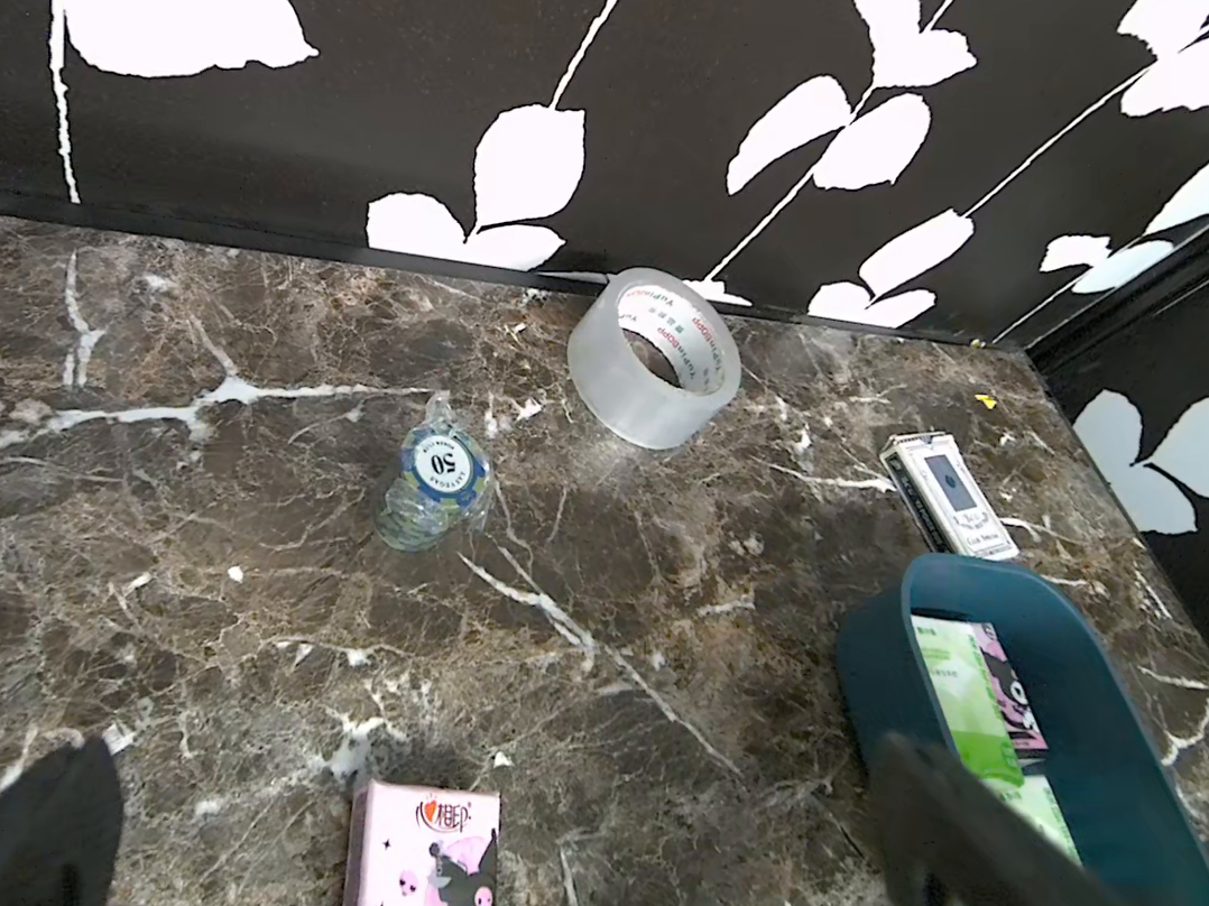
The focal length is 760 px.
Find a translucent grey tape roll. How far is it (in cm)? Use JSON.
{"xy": [652, 413], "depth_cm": 44.3}
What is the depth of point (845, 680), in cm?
41.4
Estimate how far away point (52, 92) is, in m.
0.357
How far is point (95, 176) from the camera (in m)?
0.399
